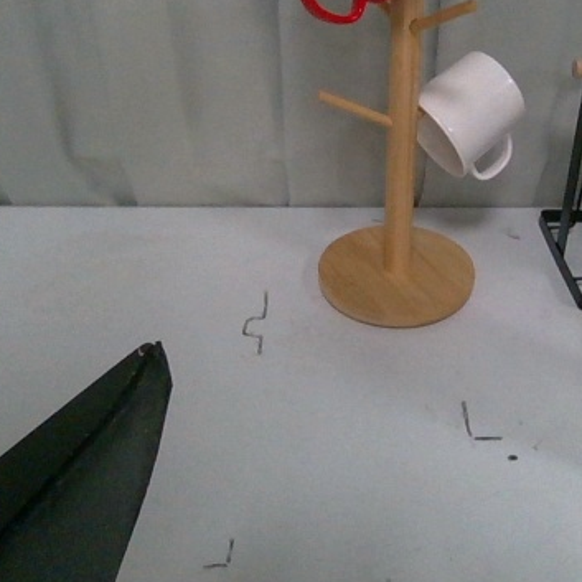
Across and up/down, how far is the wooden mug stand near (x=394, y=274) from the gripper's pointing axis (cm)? right 1.0 cm / down 23.6 cm
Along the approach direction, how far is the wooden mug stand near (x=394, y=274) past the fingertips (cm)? 35.1 cm
